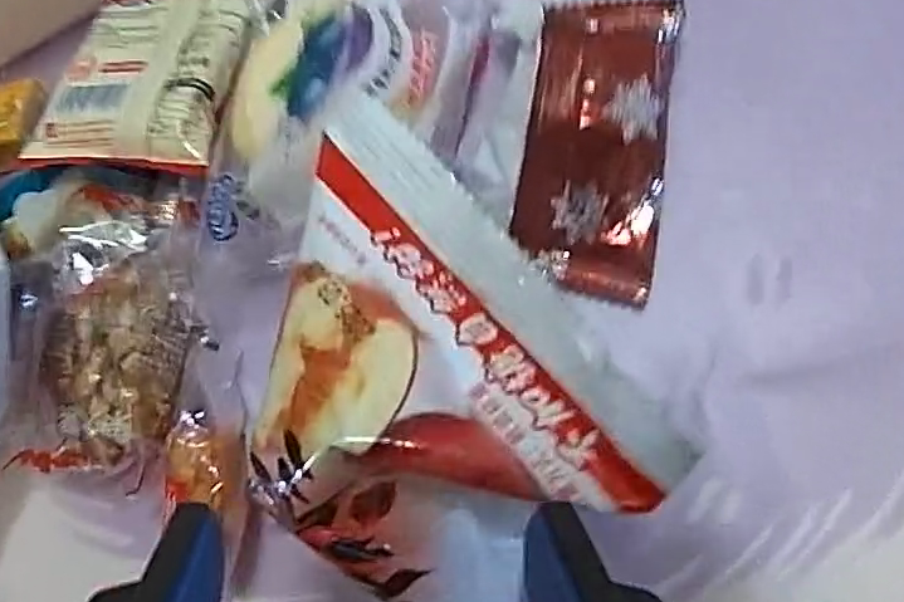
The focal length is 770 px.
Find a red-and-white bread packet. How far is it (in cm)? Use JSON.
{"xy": [435, 395], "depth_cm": 12.6}
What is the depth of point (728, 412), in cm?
17.1
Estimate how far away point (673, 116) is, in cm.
18.9
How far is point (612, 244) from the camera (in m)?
0.182
